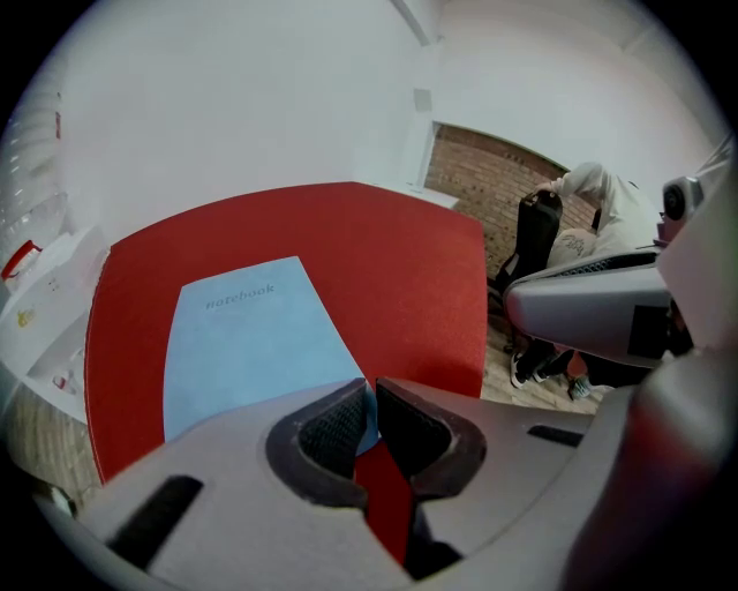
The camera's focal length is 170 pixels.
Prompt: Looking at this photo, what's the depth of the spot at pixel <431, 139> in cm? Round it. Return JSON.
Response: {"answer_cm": 131}

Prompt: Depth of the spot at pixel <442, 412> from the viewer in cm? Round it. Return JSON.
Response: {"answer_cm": 6}

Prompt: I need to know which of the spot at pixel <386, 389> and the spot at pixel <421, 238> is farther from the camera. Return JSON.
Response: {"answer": "spot at pixel <421, 238>"}

